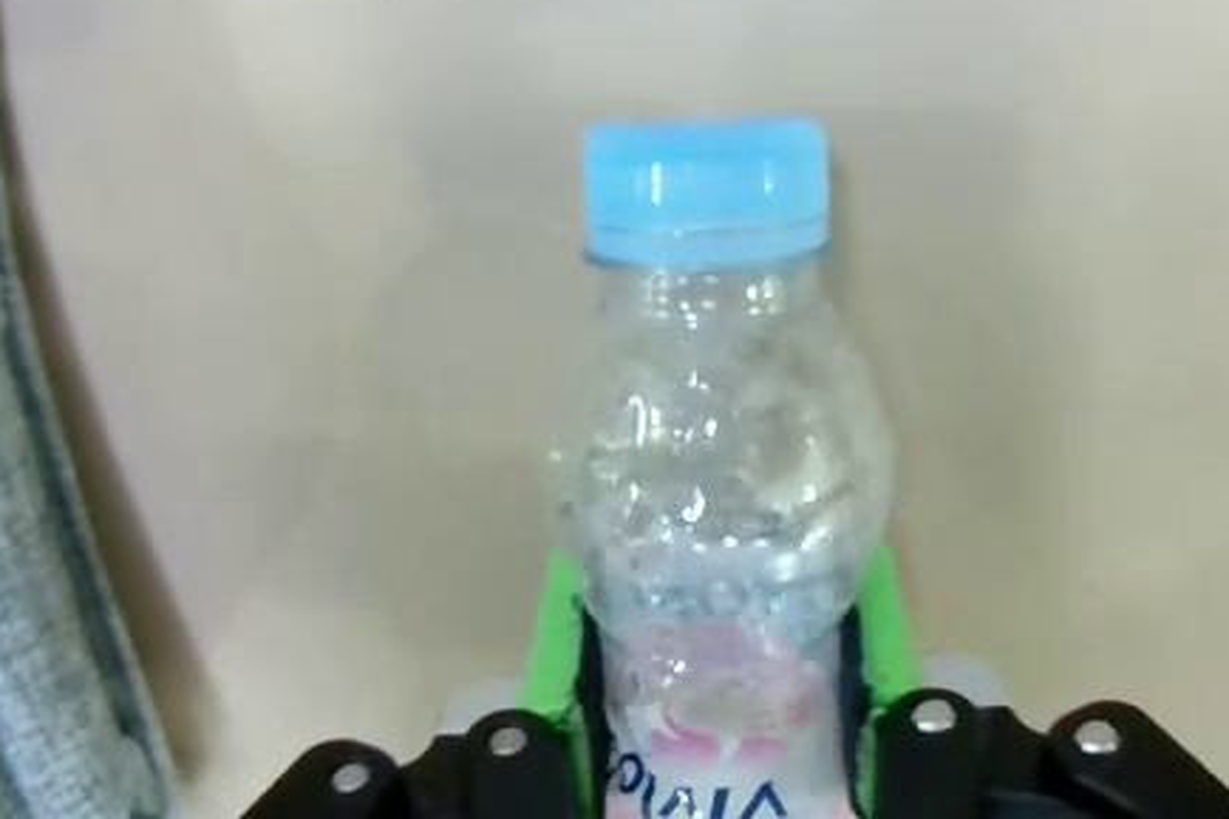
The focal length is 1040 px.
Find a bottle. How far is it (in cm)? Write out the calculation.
Pixel: (726, 449)
Endpoints: (556, 514), (887, 514)
Size in pixels = 887 − 556 = 331 px
True size ≈ 4.1 cm
Distance = focal length × true size / size in pixels = 1040 × 4.1 / 331 = 12.9 cm
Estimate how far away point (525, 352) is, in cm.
17.0
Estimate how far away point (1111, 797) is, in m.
0.089
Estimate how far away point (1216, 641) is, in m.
0.169
